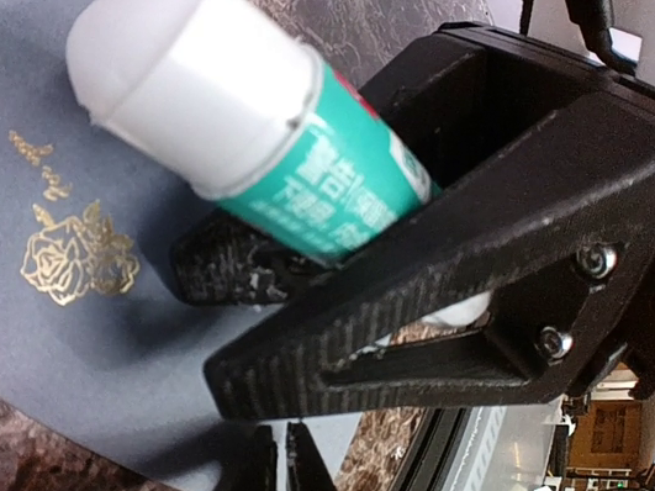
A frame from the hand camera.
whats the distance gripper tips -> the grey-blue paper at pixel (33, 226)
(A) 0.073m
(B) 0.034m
(A) 0.073m
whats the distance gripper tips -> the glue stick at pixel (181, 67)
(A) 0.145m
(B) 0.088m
(B) 0.088m
